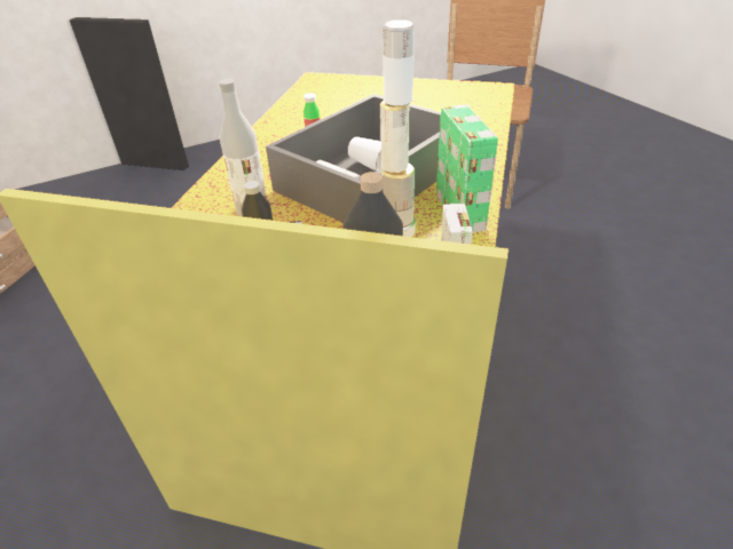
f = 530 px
The vector from the bottle near (238, 146) to the can near (401, 192) has a length of 0.36 m.
Point (718, 239) and the cup near (365, 152) sit about 1.87 m from each other.
As far as I can tell, point (314, 334) is 0.85 m from the camera.
The can near (401, 192) appears at a camera distance of 1.05 m.
The Euclidean distance from point (367, 101) to point (529, 57) measures 1.42 m.
From the viewpoint, point (367, 101) is farther than point (258, 165) by approximately 0.27 m.
Of the bottle near (238, 146) and the cup near (365, 152), the more remote from the camera is the cup.
